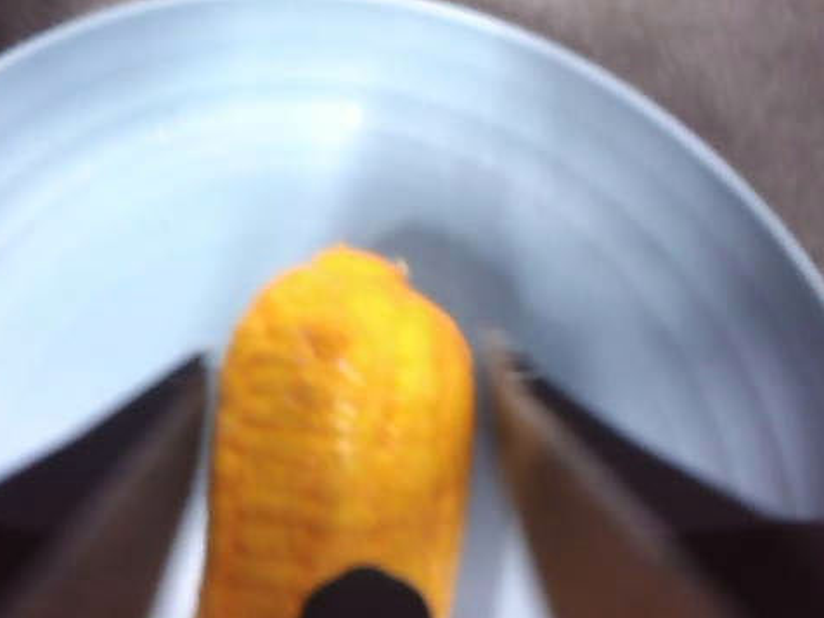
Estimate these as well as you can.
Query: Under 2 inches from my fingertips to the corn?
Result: Yes
